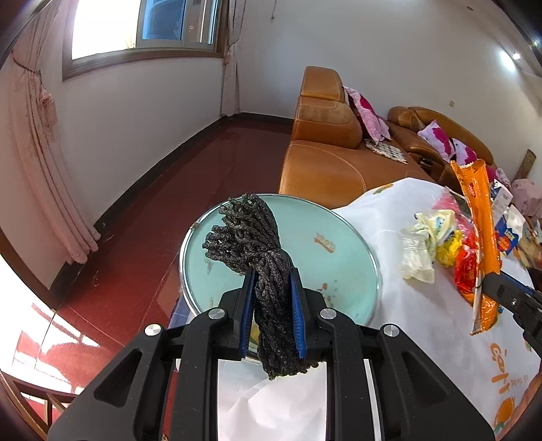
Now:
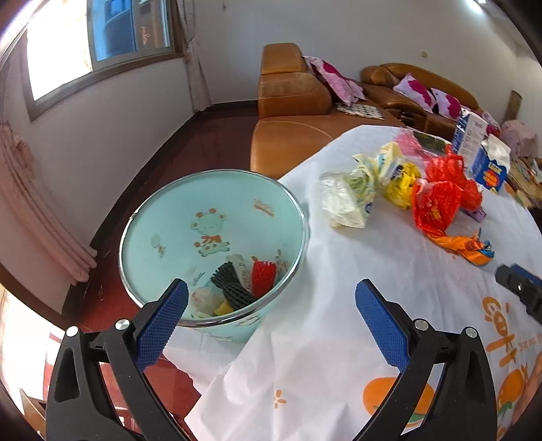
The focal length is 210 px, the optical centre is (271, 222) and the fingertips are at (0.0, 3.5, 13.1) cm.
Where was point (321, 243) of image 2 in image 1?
[395, 291]
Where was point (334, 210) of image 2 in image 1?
[413, 266]
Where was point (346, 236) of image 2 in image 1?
[413, 287]
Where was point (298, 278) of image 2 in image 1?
[376, 317]
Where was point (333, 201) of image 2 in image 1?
[414, 259]
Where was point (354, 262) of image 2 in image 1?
[419, 311]
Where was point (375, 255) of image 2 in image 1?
[431, 306]
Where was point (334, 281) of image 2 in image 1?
[405, 325]
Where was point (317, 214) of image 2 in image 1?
[389, 264]
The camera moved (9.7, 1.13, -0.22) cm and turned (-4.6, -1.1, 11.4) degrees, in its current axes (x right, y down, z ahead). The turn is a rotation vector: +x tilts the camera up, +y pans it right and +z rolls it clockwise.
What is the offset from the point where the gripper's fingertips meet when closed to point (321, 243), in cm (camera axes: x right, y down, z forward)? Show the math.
Match in image 1: (395, 291)
Lens distortion: too large to triangulate
Depth ≈ 18.5 cm
Right of the camera ≈ 4.6 cm
Down from the camera ≈ 1.9 cm
From the fingertips = (right, down, depth) - fingertips = (4.6, 1.9, 18.5) - (0.0, 3.5, 13.1) = (4.6, -1.6, 5.4) cm
Between the fingers? no
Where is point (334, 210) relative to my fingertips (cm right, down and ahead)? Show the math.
Match in image 1: (413, 266)
Lens distortion: too large to triangulate
Depth ≈ 17.3 cm
Right of the camera = (x - centre x) · depth / focal length = (334 - 271) · 17.3 / 210 = 5.2 cm
Down from the camera = (y - centre y) · depth / focal length = (210 - 222) · 17.3 / 210 = -1.0 cm
From the fingertips = (right, down, depth) - fingertips = (5.2, -1.0, 17.3) - (0.0, 3.5, 13.1) = (5.2, -4.5, 4.2) cm
Between the fingers? no
